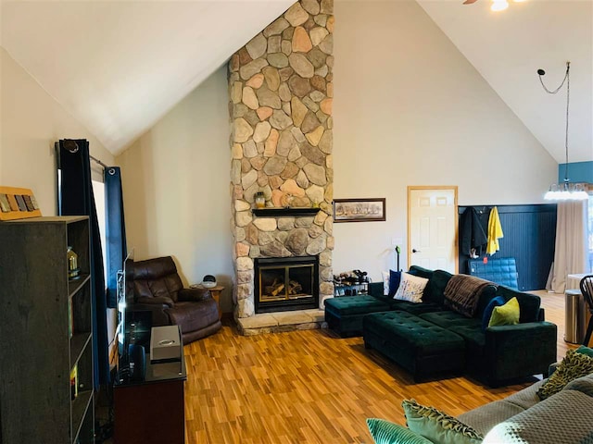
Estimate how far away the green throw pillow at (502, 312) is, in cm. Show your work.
Opposite edges: (489, 318), (519, 318)
Physical size ≈ 28.3 cm
Apparent size = 519 − 489 = 30 px
Focal length ≈ 460 px
Depth = focal length × physical size / apparent size = 460 × 28.3 / 30 = 433.9 cm
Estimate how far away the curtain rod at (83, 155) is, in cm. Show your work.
Opposite edges: (60, 158), (113, 167)
Physical size ≈ 30.8 cm
Apparent size = √((113 − 60)² + (167 − 158)²) = 54 px
Depth = focal length × physical size / apparent size = 460 × 30.8 / 54 = 262.4 cm
